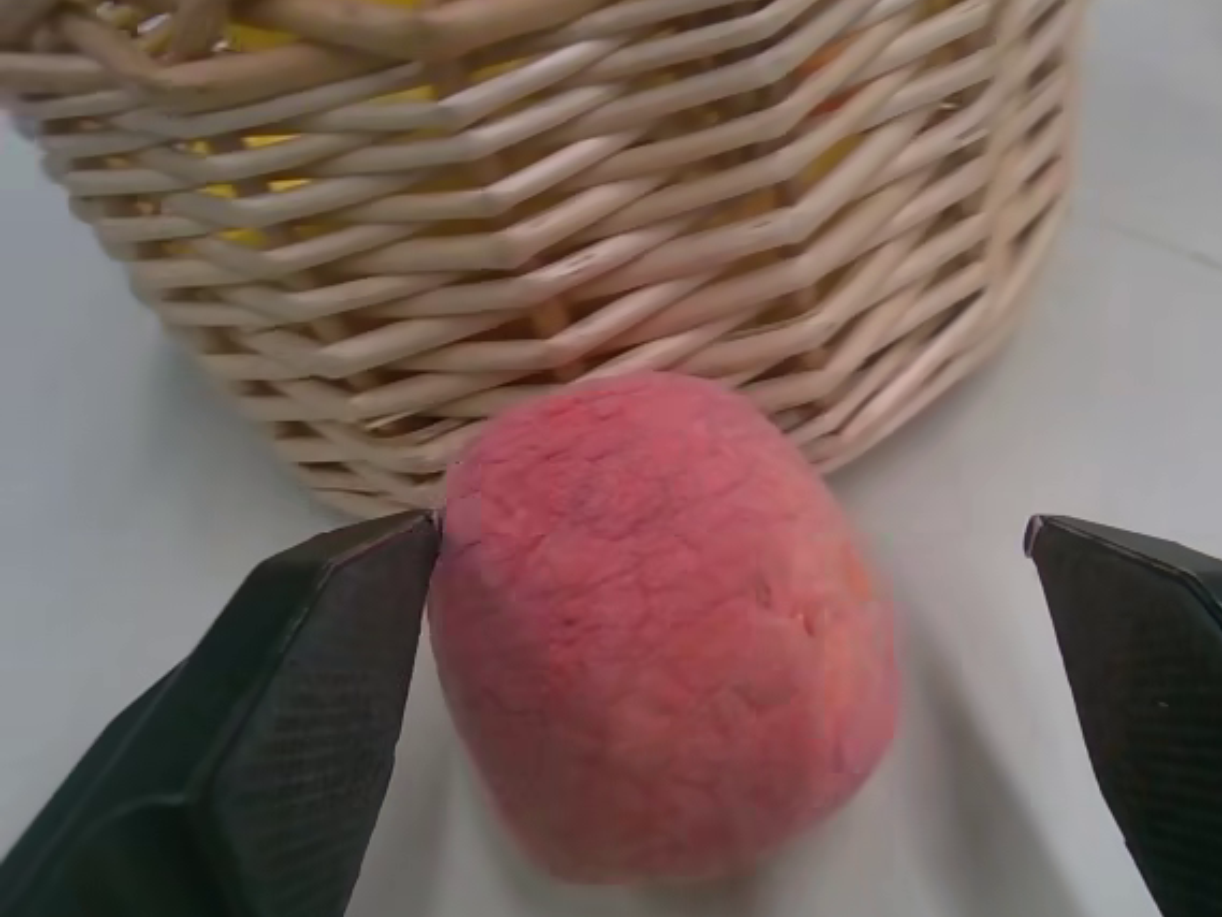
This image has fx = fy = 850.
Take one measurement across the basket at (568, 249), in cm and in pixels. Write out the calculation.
Physical size ≈ 16.0 cm
Edges: (106, 249), (1044, 249)
Apparent size = 1044 - 106 = 938 px
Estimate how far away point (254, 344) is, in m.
0.130
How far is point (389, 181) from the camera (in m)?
0.104
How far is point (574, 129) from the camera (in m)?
0.102
